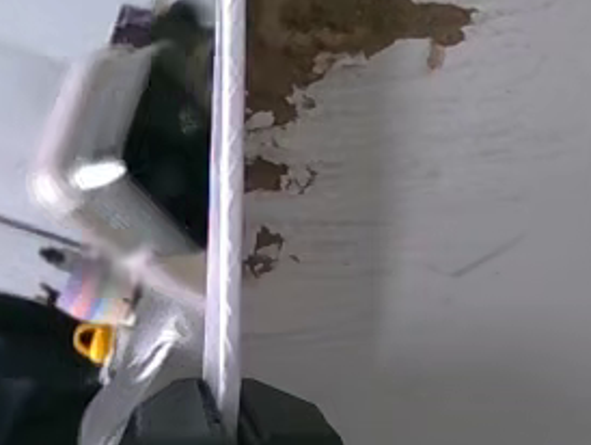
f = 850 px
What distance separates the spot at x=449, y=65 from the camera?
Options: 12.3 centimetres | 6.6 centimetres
12.3 centimetres
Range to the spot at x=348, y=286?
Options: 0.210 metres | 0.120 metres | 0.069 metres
0.120 metres
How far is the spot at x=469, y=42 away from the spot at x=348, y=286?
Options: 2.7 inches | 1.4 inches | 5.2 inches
1.4 inches
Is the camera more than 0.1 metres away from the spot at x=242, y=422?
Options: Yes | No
No
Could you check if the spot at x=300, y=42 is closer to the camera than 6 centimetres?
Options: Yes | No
No
